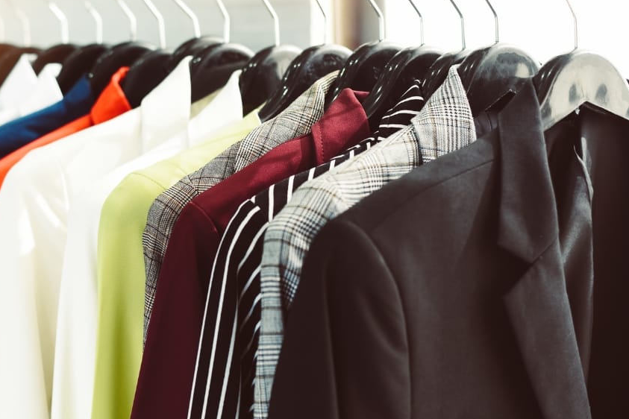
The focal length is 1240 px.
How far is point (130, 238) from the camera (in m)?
1.13
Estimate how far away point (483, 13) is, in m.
1.65
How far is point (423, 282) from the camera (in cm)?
98.4
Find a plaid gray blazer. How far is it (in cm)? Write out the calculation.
Pixel: (221, 171)
Endpoints: (142, 329), (336, 71)
Size in the image = √((336 - 142)² + (329 - 71)²) = 323 px
True size ≈ 29.1 cm
Distance = focal length × true size / size in the image = 1240 × 29.1 / 323 = 111.7 cm
